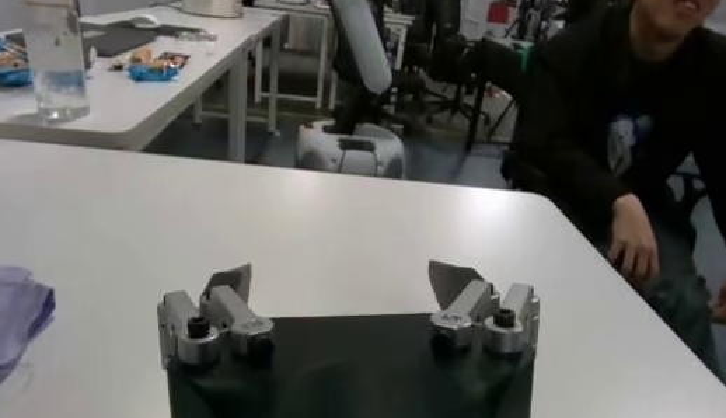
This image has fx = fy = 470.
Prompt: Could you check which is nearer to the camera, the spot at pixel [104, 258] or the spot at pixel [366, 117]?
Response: the spot at pixel [104, 258]

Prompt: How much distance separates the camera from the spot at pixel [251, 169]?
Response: about 59.0 centimetres

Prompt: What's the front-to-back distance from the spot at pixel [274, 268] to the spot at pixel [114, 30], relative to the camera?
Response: about 90.6 centimetres

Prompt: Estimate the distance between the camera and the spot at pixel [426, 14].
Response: about 371.1 centimetres

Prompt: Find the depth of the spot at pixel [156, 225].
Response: about 44.6 centimetres

